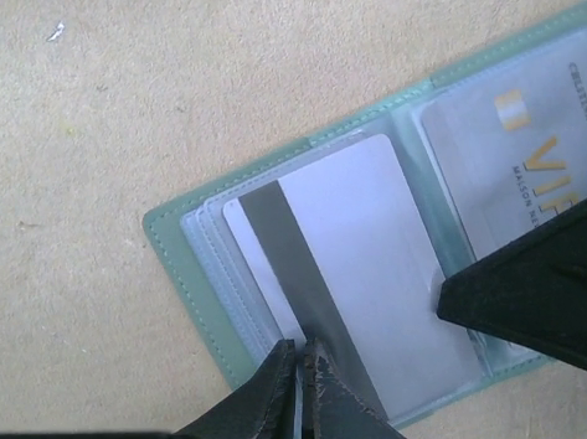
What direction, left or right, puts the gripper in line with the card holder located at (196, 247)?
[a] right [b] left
[b]

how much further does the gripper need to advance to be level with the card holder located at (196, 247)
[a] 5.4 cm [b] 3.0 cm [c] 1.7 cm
[b]

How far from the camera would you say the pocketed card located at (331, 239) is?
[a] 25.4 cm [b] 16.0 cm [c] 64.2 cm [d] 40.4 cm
[b]

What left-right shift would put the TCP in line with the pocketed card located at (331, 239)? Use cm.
0.9 cm right

